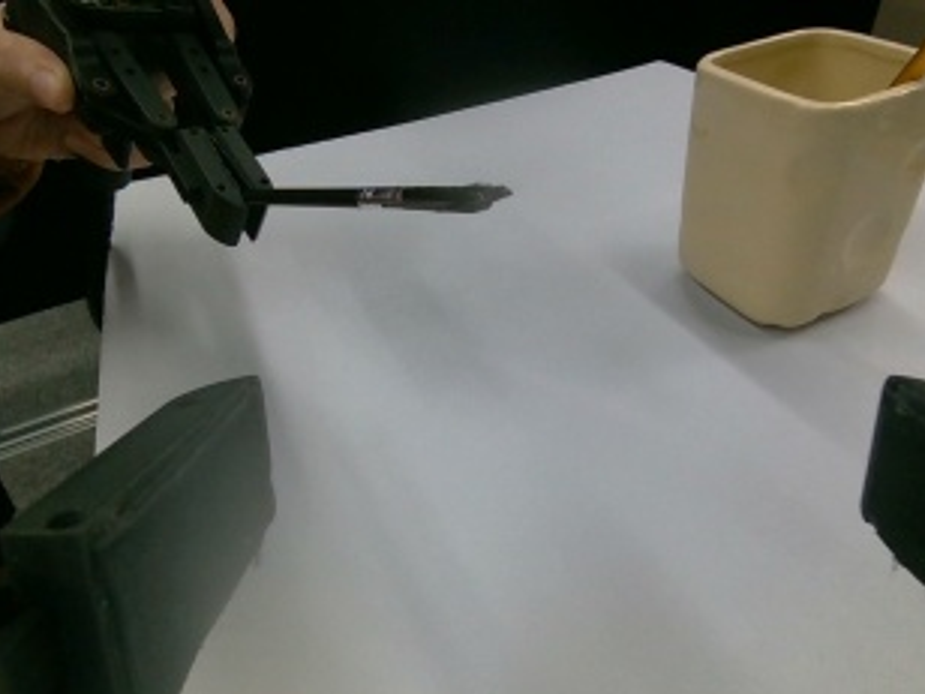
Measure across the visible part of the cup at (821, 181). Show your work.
Actual size ≈ 10.1 cm
Edges: (687, 142), (912, 208)
Size in the image = √((912 − 687)² + (208 − 142)²) = 234 px
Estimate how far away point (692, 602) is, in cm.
21.3
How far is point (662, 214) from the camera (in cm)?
40.5
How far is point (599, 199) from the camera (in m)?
0.425
